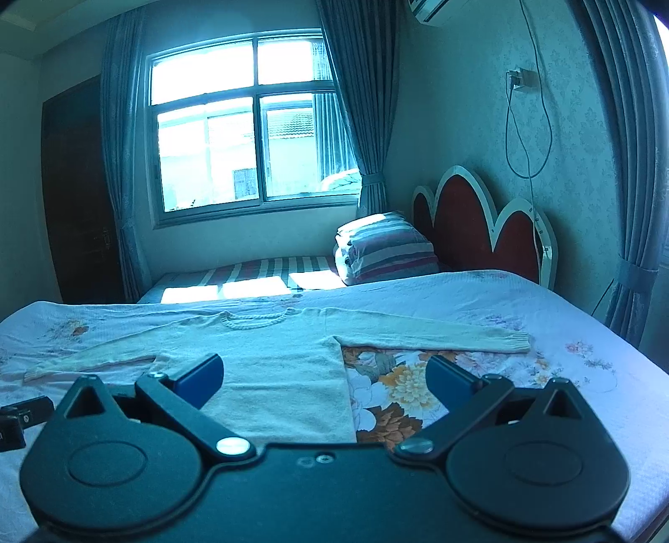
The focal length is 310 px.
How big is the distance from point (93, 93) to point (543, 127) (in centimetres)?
308.5

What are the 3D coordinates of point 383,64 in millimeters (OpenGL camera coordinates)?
(415, 1655, -1896)

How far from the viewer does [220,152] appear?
217.7cm

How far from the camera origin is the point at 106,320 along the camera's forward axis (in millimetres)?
747

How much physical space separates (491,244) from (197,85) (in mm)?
2370

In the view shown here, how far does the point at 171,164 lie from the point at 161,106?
51.0 centimetres

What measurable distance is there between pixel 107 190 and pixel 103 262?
1.992ft

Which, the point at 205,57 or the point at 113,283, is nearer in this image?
the point at 205,57

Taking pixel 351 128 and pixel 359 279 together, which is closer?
pixel 359 279

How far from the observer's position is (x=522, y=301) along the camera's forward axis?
2.234 ft

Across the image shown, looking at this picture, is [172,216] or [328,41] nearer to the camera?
[328,41]

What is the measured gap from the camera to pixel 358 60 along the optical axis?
73.37 inches

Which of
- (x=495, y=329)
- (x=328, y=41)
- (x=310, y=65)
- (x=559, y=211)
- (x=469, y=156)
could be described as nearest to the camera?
(x=495, y=329)

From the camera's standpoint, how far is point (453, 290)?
0.780m

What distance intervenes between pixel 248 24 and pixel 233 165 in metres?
1.216

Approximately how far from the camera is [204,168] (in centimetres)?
220.5

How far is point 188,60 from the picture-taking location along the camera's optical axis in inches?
73.30

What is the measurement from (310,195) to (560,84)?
1.875m

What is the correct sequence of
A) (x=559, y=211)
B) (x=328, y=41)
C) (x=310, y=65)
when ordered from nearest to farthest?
(x=559, y=211), (x=328, y=41), (x=310, y=65)

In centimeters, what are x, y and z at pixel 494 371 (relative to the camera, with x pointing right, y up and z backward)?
(28.3, -14.6, -46.4)

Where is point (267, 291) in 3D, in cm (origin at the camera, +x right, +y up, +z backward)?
(-34.2, -3.4, -174.1)

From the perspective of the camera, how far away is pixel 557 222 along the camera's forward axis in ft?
3.119

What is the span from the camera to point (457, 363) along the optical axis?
0.499 metres
